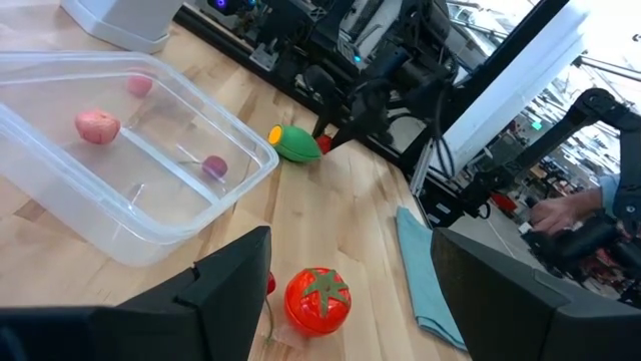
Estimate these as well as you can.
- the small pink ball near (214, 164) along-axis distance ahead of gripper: 259 millimeters.
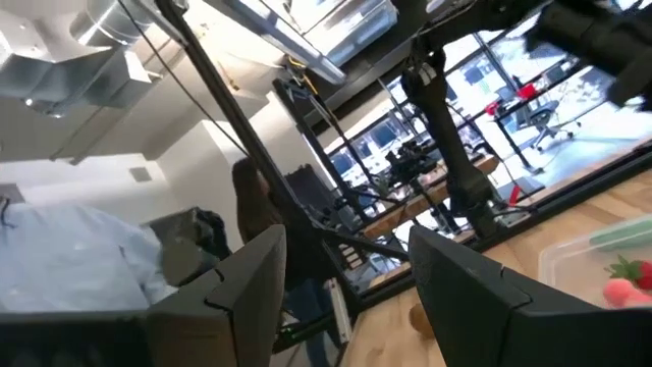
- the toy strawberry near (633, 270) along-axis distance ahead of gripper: 223 millimeters.
